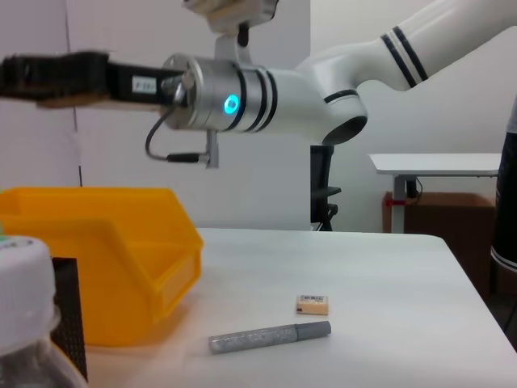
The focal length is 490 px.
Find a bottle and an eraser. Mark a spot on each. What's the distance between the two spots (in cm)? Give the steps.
Bottle: at (33, 363), depth ≈ 11.1 cm
Eraser: at (313, 305), depth ≈ 48.6 cm
Offset across the image ≈ 12.9 cm
Depth offset = 48.6 - 11.1 = 37.5 cm
Total distance = √(offset across the image² + depth offset²) = √(12.9² + 37.5²) = 39.7 cm
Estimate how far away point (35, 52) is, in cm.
73.8
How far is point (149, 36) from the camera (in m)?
0.809
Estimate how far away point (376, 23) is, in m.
2.582
